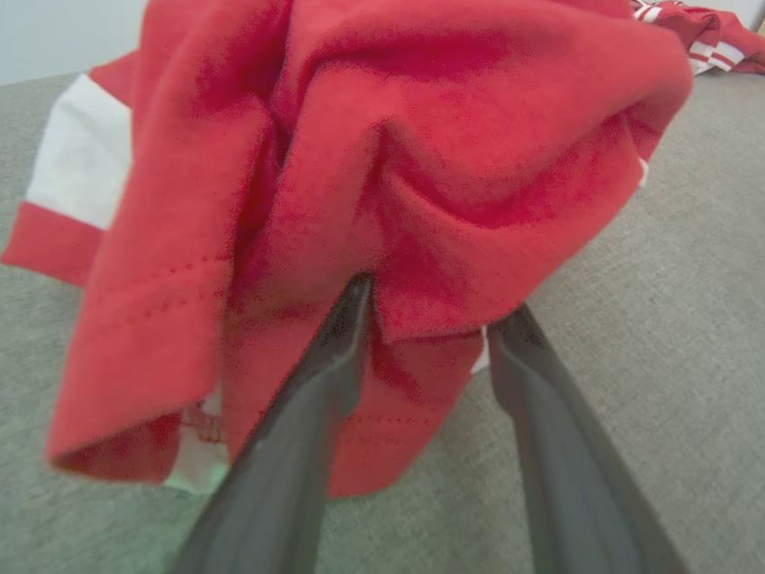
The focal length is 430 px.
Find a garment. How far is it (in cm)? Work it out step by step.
Location: (723, 44)
Edge pixels: (700, 73), (714, 10)
Apparent size = √((714 - 700)² + (73 - 10)²) = 65 px
True size ≈ 4.5 cm
Distance from the camera = focal length · true size / apparent size = 430 · 4.5 / 65 = 29.8 cm
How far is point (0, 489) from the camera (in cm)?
8.9
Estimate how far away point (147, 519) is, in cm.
9.2
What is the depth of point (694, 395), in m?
0.139
